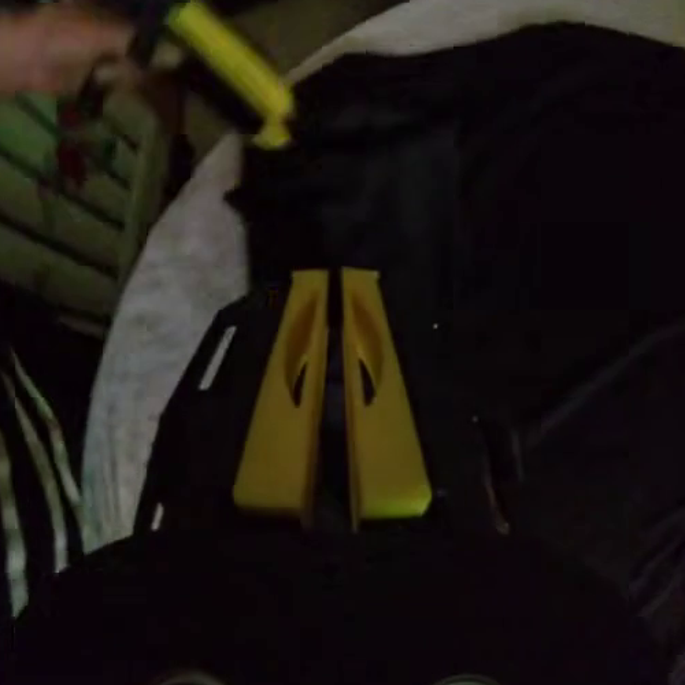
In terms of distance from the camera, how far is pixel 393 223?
0.306 metres

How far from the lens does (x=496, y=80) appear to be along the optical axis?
0.317 meters

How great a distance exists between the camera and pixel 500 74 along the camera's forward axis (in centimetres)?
31.7

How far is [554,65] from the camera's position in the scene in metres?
0.299

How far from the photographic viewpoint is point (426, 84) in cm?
33.3

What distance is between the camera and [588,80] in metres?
0.283

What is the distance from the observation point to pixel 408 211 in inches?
12.01
